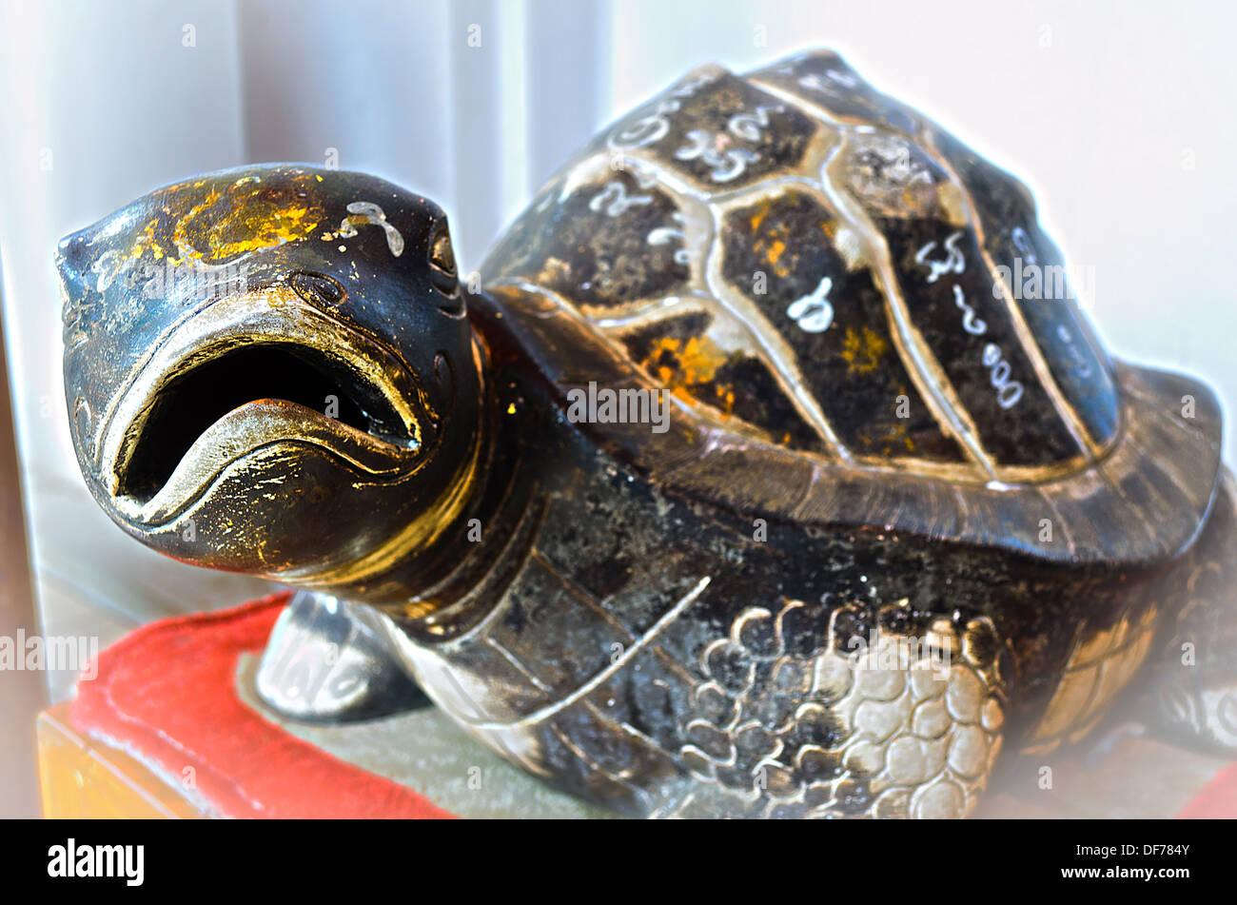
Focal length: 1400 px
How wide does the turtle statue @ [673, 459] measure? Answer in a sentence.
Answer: It measures about 10.4 inches.
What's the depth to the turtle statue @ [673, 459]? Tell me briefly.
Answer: Approximately 19.0 inches.
